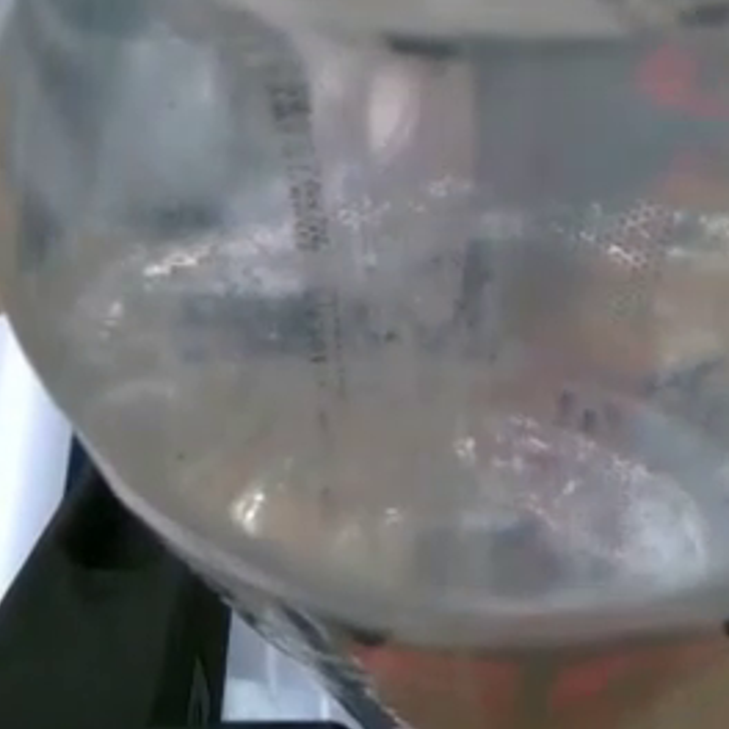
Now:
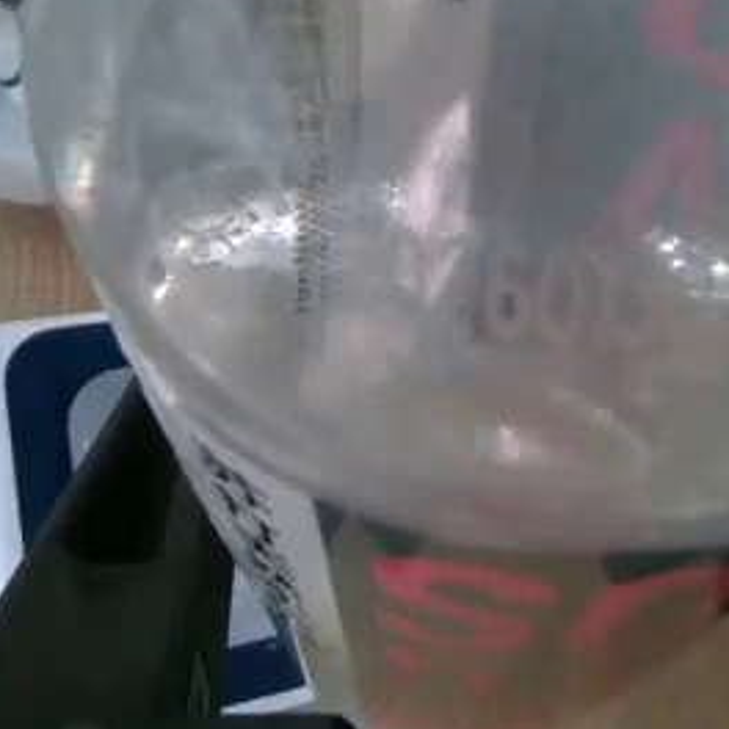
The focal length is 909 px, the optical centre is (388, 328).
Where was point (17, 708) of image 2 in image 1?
on the gripper
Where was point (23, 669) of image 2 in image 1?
on the gripper
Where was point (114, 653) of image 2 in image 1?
on the gripper
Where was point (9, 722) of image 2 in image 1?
on the gripper
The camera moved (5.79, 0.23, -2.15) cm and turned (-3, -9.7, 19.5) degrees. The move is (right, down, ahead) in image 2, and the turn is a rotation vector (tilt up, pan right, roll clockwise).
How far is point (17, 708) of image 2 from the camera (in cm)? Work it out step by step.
Match in image 1: it moves with the camera, so can't triangulate
Estimated depth ≈ 6.7 cm
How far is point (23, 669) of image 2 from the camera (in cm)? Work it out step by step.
Match in image 1: it moves with the camera, so can't triangulate
Estimated depth ≈ 6.9 cm
